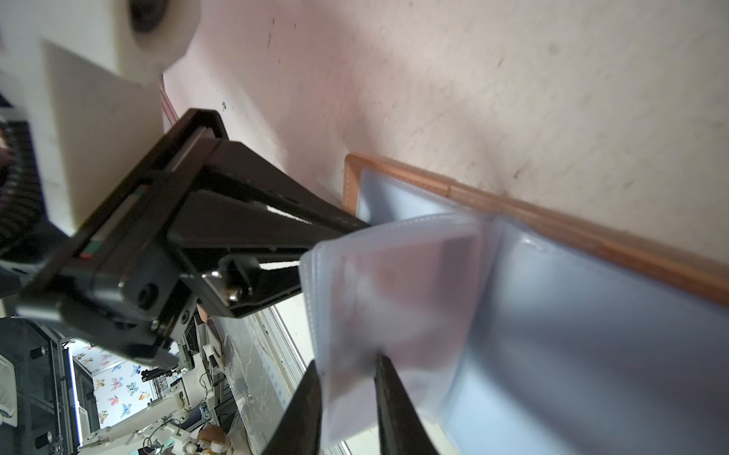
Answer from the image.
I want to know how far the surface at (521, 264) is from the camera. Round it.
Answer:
Depth: 8 centimetres.
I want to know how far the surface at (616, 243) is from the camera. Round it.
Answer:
Depth: 7 centimetres.
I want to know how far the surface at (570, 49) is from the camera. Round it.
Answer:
Depth: 6 centimetres.
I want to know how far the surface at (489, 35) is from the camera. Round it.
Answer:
Depth: 7 centimetres.
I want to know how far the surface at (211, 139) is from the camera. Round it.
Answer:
Depth: 11 centimetres.
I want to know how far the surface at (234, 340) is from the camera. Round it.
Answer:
Depth: 49 centimetres.
